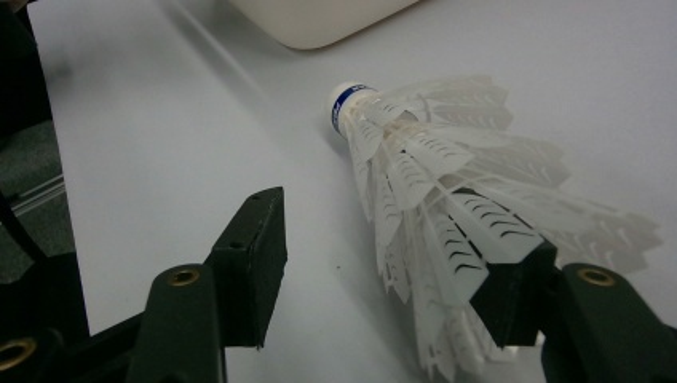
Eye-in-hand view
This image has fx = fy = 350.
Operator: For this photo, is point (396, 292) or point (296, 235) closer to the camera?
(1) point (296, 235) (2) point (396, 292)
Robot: 2
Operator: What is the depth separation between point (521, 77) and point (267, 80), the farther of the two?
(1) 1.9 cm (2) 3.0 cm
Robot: 2
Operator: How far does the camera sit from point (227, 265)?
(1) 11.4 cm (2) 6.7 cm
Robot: 2
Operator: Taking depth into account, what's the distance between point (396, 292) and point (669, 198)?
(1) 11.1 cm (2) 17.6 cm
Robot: 1
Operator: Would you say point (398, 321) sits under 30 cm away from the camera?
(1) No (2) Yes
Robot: 2
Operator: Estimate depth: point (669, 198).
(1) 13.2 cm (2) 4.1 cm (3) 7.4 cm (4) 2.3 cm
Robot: 1
